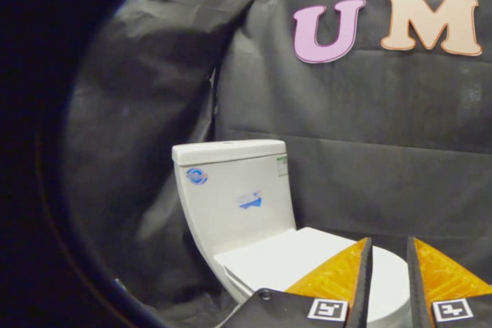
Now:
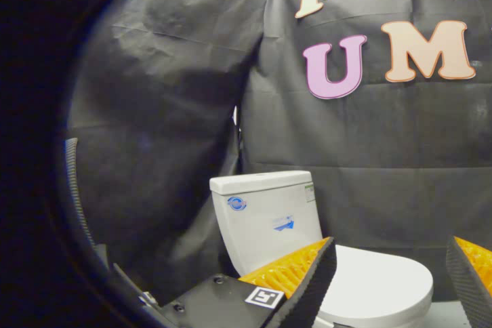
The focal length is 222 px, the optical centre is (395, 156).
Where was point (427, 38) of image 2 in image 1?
[433, 8]
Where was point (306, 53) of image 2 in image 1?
[297, 15]
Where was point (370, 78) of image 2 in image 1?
[363, 44]
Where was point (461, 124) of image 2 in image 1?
[458, 103]
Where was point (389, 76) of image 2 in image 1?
[385, 42]
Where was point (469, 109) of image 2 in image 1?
[470, 88]
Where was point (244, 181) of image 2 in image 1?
[208, 150]
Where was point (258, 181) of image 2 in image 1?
[224, 150]
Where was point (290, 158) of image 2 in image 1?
[265, 126]
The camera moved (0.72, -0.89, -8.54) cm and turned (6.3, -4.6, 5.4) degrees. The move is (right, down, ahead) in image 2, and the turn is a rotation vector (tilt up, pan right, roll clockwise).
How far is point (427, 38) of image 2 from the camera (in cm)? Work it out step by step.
In image 1: (433, 8)
Lens distortion: too large to triangulate
Depth ≈ 72.8 cm
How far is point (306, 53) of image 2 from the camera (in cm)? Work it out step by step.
In image 1: (297, 15)
Lens distortion: too large to triangulate
Depth ≈ 80.4 cm
